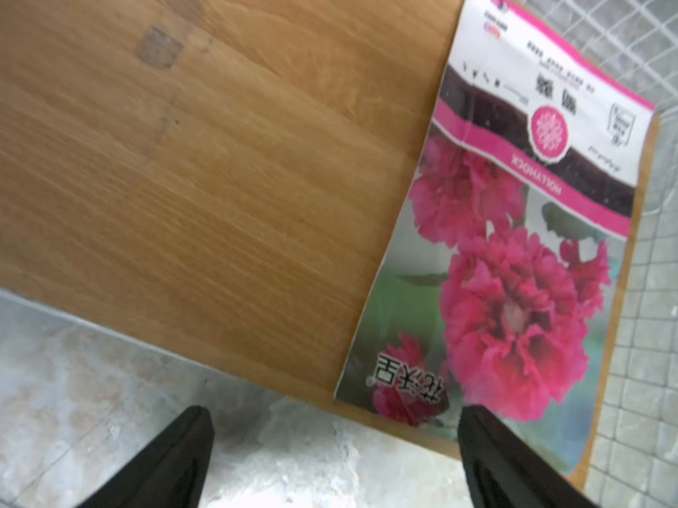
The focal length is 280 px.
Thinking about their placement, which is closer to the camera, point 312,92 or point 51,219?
point 51,219

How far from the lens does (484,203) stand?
0.421 feet

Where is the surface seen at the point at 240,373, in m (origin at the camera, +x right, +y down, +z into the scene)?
(-0.037, 0.042, 0.105)

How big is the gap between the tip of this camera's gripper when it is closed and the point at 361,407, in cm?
2.2

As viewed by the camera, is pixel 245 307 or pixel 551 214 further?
pixel 551 214

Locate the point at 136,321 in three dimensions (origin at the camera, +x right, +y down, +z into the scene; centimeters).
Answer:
(-7.0, 2.2, 9.8)

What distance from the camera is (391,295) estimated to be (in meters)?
0.120

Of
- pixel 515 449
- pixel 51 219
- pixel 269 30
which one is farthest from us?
pixel 269 30

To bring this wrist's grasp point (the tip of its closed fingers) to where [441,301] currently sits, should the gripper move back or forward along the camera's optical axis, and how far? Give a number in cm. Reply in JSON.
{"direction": "forward", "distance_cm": 2.8}

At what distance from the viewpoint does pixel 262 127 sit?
0.114m

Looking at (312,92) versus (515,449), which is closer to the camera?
(515,449)

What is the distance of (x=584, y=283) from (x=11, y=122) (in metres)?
0.236

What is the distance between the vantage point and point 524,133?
137 mm

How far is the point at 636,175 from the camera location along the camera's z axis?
0.152 m

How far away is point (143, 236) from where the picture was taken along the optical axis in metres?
0.100

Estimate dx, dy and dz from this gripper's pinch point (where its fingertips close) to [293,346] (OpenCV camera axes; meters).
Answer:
(-0.017, -0.018, 0.015)

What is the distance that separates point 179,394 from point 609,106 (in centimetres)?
23.8

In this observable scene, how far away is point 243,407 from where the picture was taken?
105mm

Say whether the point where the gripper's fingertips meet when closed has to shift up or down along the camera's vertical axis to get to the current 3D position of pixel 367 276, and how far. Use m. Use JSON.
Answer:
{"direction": "up", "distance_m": 0.043}

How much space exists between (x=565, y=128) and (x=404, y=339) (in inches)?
4.98

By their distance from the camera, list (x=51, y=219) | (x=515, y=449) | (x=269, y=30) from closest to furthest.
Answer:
(x=515, y=449) < (x=51, y=219) < (x=269, y=30)

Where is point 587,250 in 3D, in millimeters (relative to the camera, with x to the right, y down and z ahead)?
(119, -2, 138)

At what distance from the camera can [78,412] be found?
93 mm

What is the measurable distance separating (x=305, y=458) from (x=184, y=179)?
10.9 centimetres

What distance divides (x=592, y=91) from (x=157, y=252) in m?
0.217

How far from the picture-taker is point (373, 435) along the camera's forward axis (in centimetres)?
11.7

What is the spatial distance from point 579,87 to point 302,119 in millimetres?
144
